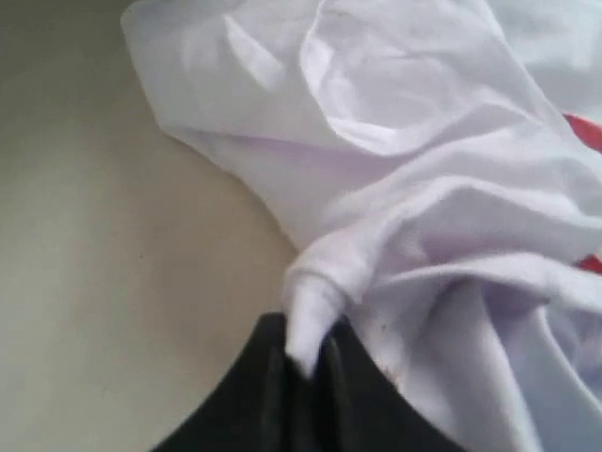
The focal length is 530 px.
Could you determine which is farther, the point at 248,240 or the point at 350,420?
the point at 248,240

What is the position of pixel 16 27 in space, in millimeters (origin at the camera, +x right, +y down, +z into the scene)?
(-162, -113, 303)

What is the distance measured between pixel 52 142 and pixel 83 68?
0.05 metres

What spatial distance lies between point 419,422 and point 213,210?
18.2cm

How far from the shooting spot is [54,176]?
0.26 metres

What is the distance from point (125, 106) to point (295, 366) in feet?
0.72

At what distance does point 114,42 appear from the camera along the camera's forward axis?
29.2cm

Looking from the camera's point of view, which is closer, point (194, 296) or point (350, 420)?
point (350, 420)

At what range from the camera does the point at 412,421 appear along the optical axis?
76 mm

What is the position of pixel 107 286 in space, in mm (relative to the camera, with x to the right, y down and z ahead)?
(-84, 26, 234)

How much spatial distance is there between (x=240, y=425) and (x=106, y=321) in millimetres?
171

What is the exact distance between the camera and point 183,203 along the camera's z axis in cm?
24.8

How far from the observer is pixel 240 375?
89mm

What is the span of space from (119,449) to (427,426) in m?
0.17

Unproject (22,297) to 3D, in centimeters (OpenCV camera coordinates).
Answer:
(-12.2, 3.1, 23.6)

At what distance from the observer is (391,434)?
0.07m

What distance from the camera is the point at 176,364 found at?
0.22m

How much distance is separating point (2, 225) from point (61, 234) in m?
0.03

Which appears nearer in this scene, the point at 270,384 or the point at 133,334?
the point at 270,384

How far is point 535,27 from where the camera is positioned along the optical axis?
10.76 inches

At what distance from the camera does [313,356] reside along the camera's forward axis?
3.81 inches
